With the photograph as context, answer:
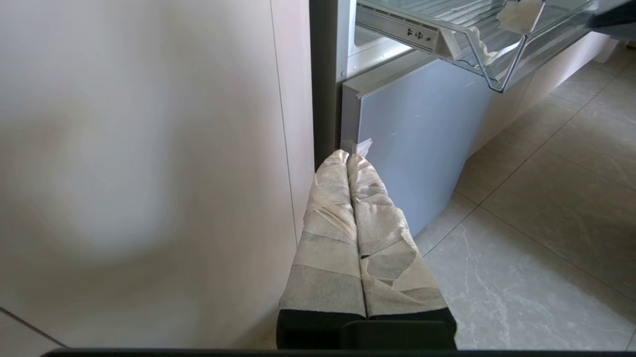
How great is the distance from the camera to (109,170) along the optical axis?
0.410 meters

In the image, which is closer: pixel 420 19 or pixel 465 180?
pixel 420 19

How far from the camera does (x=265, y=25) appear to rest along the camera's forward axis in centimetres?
44.1

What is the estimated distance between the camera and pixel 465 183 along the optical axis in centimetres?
146.0

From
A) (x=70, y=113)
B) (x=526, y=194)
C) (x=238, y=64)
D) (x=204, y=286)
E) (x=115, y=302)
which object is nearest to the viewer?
(x=70, y=113)

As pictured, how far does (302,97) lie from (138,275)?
0.405 metres

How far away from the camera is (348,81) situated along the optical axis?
1.889ft

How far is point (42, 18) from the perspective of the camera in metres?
0.294

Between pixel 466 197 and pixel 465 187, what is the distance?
56mm

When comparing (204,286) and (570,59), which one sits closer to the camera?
(204,286)

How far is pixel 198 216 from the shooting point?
0.558 m

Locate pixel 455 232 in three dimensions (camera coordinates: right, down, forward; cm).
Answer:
(55.3, 20.8, 128.3)

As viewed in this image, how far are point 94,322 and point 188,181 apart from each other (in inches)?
11.27

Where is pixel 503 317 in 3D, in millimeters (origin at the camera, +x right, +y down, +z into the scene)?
(615, 450, 1053)

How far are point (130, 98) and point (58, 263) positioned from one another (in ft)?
0.808

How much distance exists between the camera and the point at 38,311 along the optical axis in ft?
1.492

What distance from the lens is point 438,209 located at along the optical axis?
1.250m

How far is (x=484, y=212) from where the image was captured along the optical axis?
1350mm

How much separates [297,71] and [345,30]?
0.329 feet

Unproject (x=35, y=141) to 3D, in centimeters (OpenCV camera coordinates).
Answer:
(-29.0, -3.9, 34.2)

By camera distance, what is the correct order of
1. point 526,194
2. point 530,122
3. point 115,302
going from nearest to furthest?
point 115,302 → point 526,194 → point 530,122

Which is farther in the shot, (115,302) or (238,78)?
(115,302)

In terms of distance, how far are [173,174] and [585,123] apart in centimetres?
214.2
